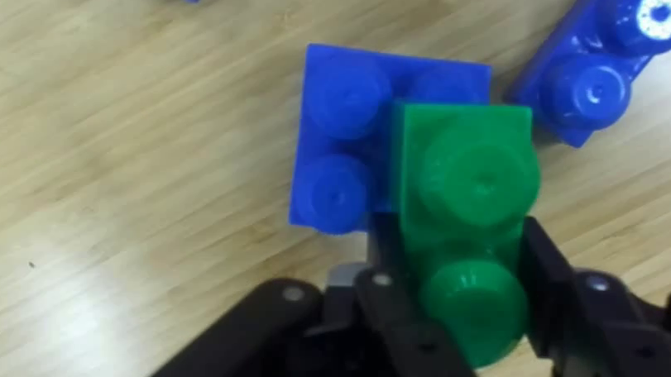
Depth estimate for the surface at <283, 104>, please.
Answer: around 24.2 centimetres
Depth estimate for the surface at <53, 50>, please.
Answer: around 24.0 centimetres
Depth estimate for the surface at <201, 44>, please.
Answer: around 23.8 centimetres
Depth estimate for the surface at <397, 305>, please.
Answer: around 11.6 centimetres
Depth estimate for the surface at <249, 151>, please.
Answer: around 24.6 centimetres
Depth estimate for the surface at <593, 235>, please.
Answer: around 25.0 centimetres
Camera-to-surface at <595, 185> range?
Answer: around 24.6 centimetres
